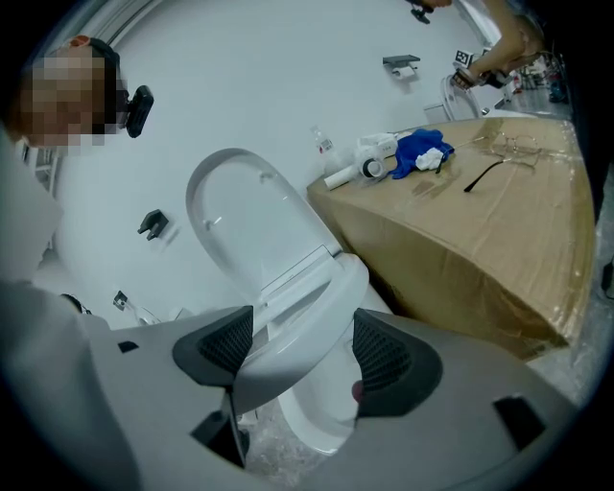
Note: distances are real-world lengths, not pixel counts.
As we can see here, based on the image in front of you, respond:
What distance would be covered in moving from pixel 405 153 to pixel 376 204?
16.2cm

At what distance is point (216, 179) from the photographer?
43.1cm

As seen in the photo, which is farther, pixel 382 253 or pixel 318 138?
pixel 318 138

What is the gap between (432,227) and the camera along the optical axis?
119 millimetres

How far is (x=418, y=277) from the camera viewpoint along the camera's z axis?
0.162 meters

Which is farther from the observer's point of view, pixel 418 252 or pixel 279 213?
pixel 279 213

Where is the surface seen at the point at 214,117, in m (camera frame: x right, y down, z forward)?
(-0.426, -0.591, 0.496)

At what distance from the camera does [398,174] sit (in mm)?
260

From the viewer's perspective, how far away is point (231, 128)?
535 millimetres

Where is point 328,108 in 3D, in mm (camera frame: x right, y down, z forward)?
(119, -647, 555)

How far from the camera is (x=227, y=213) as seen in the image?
464 millimetres

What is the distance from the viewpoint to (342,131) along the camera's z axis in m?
0.610

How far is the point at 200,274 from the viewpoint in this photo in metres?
0.817

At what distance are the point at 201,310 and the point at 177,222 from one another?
71.5 centimetres

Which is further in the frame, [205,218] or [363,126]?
[363,126]

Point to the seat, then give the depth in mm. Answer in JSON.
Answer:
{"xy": [317, 288], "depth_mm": 448}

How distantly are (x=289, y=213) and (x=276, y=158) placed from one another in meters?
0.337

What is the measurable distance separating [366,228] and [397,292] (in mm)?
166
